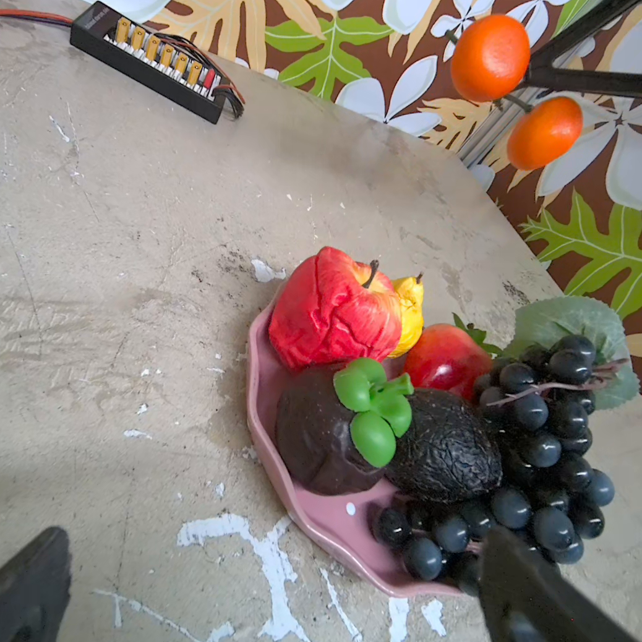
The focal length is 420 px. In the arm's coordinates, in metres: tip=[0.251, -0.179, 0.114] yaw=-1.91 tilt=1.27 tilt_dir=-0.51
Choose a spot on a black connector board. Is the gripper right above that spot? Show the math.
Black connector board: pixel (114, 42)
Spot straight below the gripper: (148, 629)
Offset right in the picture ≈ -0.118 m
Offset up in the picture ≈ 0.386 m
Picture right, in the arm's axes = (cos(yaw), sin(yaw)) = (cos(-1.91), sin(-1.91)) = (-0.333, -0.943)
Picture up, in the arm's axes = (-sin(yaw), cos(yaw)) = (0.943, -0.333)
Move = offset right × picture right + offset up × picture up = -0.118 × (-0.333, -0.943) + 0.386 × (0.943, -0.333) = (0.403, -0.017) m
Target = tip + move = (0.251, -0.179) + (0.403, -0.017) = (0.654, -0.196) m
Distance to move = √(0.403² + (-0.017)²) = 0.403 m
Lined up (within 0.02 m)? 0.403 ≥ 0.02, so no
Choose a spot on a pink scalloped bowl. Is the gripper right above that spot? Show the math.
Pink scalloped bowl: pixel (358, 550)
Spot straight below the gripper: (148, 629)
Offset right in the picture ≈ 0.099 m
Offset up in the picture ≈ 0.036 m
Picture right, in the arm's axes = (cos(yaw), sin(yaw)) = (cos(-1.91), sin(-1.91)) = (-0.333, -0.943)
Picture up, in the arm's axes = (-sin(yaw), cos(yaw)) = (0.943, -0.333)
Move = offset right × picture right + offset up × picture up = 0.099 × (-0.333, -0.943) + 0.036 × (0.943, -0.333) = (0.001, -0.105) m
Target = tip + move = (0.251, -0.179) + (0.001, -0.105) = (0.252, -0.284) m
Distance to move = √(0.001² + (-0.105)²) = 0.105 m
Lined up (within 0.02 m)? 0.105 ≥ 0.02, so no
